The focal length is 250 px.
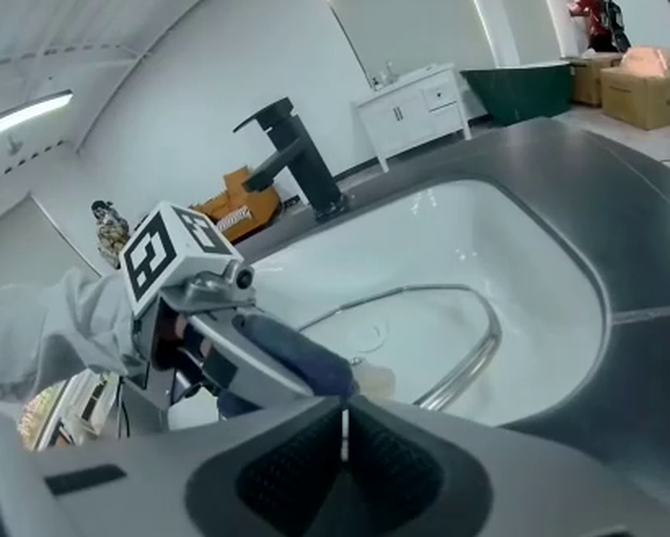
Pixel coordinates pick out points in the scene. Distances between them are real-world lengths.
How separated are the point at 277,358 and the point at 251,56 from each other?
319.0 cm

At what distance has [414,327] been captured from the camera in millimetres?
326

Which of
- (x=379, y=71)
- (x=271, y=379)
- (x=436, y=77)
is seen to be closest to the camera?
(x=271, y=379)

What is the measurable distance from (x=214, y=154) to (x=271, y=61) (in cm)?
130.4

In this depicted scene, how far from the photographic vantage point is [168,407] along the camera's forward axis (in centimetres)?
16.6

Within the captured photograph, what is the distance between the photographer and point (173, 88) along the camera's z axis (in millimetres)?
2296

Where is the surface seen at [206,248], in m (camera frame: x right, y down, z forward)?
(-0.097, -0.015, 0.175)

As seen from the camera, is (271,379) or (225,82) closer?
(271,379)

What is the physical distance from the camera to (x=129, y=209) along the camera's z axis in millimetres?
3260

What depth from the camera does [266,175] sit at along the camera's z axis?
0.839ft

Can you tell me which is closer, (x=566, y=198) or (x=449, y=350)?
(x=566, y=198)

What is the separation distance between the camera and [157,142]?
8.822 ft

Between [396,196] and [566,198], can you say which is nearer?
[566,198]

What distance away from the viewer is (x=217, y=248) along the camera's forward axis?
192 mm

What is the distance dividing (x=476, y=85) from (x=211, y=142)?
3.044 meters

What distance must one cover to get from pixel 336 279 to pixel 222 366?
271mm

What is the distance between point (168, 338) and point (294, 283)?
0.264 meters

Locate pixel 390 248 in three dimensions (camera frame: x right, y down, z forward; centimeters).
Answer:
(8.3, -3.0, 36.3)

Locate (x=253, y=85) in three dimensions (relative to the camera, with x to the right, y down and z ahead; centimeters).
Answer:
(-91.7, -202.9, 232.8)

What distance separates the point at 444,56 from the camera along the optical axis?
6.728ft

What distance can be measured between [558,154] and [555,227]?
152 mm

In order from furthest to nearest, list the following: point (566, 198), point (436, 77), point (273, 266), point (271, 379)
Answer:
point (436, 77) > point (273, 266) > point (566, 198) > point (271, 379)

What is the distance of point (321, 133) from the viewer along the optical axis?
2.635m
